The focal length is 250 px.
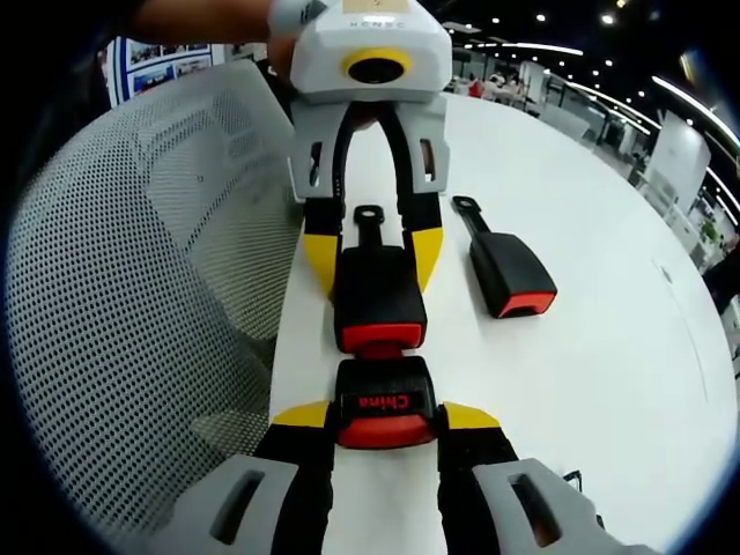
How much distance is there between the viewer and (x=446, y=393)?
0.13m

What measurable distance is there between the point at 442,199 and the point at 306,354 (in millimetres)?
218

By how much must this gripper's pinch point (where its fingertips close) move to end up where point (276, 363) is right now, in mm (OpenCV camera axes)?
(-69, -11, 18)

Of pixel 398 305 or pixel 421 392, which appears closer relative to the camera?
pixel 421 392

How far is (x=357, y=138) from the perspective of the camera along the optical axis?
0.40m

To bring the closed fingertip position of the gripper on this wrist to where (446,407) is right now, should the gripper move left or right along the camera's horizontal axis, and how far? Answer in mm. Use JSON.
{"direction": "right", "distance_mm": 27}

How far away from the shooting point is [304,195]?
0.14 m

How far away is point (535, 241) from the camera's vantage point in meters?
0.23

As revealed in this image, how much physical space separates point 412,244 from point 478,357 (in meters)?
0.09

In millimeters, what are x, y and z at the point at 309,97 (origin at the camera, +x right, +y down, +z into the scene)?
(-37, -102, 101)

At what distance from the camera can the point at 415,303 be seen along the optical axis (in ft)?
0.46

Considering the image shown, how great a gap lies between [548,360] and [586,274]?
13.7 cm

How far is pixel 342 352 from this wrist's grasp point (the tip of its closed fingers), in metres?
0.04

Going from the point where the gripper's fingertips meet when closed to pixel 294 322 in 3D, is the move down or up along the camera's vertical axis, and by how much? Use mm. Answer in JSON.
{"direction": "up", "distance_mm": 36}

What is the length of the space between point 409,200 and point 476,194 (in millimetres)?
173

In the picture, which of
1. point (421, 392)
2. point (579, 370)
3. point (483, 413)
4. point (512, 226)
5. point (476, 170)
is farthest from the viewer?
point (476, 170)

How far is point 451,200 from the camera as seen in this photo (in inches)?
10.29

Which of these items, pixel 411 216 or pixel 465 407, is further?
pixel 411 216

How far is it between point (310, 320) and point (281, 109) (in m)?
0.28

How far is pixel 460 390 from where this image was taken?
135 mm

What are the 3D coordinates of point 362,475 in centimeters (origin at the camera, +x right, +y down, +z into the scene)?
(-0.8, 10.3, 10.4)

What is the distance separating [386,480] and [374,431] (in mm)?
40

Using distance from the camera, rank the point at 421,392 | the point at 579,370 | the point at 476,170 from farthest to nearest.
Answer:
the point at 476,170
the point at 579,370
the point at 421,392

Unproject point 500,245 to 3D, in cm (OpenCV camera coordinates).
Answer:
(9.8, -3.2, 17.6)

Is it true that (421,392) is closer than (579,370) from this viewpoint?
Yes

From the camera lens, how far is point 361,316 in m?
0.13

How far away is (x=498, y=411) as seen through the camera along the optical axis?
0.12 meters
